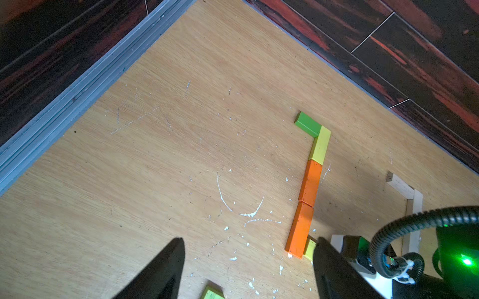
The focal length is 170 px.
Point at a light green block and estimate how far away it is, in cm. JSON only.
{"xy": [303, 121], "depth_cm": 38.3}
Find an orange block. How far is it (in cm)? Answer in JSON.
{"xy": [303, 217], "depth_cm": 32.2}
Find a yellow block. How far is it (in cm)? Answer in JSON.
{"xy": [308, 246], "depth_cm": 31.7}
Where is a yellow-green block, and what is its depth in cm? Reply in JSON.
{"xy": [321, 140], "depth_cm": 38.8}
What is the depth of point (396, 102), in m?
0.516
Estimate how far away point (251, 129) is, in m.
0.351
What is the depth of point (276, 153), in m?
0.354
